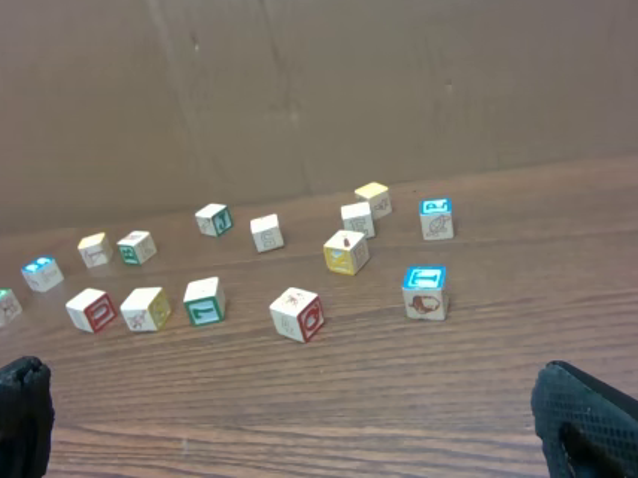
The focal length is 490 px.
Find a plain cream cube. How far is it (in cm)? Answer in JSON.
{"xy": [143, 307], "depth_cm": 44.4}
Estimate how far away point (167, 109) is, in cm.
65.4
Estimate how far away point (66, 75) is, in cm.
66.8
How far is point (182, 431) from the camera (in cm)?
33.9
